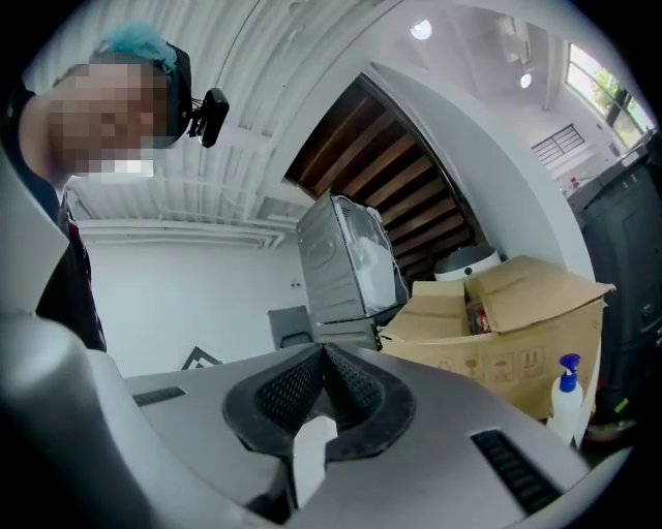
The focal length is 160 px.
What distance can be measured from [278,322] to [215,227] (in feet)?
5.155

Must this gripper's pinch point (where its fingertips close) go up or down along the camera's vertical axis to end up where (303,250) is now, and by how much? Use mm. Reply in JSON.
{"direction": "up", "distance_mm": 160}

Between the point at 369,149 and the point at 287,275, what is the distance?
2.216 metres

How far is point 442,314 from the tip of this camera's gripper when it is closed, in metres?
0.611

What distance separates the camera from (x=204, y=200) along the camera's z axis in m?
1.655

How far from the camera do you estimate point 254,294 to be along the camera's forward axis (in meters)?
2.210

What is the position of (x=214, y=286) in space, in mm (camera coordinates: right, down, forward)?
(-1657, 319, 1910)

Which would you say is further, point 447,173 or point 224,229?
point 224,229

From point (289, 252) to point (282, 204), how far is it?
99.7 cm

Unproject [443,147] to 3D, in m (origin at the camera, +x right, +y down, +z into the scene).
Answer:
(1.013, -1.064, 1.037)

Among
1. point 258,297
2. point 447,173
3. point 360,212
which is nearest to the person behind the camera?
point 360,212

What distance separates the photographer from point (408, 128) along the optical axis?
39.83 inches

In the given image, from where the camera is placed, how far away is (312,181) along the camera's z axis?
1697mm

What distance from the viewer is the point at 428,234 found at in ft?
5.863

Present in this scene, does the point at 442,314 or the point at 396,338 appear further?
the point at 442,314

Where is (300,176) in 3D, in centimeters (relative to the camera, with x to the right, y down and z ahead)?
(-34.8, -99.4, 160.6)

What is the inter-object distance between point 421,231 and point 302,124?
1.793 m

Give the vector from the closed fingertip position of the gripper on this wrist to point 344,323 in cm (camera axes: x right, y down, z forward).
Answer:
(8.6, 29.4, 76.6)

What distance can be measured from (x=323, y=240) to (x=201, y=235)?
6.321 feet

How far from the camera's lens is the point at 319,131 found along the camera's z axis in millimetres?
1319

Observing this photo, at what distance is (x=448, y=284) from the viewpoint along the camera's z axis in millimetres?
664

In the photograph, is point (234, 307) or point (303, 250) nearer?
point (303, 250)

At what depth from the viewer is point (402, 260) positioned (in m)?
2.245

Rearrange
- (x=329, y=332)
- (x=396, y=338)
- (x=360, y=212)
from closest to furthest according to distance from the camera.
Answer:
1. (x=396, y=338)
2. (x=329, y=332)
3. (x=360, y=212)

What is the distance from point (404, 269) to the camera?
2.298 metres

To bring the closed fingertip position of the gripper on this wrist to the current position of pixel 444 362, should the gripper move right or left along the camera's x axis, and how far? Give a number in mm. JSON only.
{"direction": "right", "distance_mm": 248}

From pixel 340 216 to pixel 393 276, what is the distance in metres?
0.509
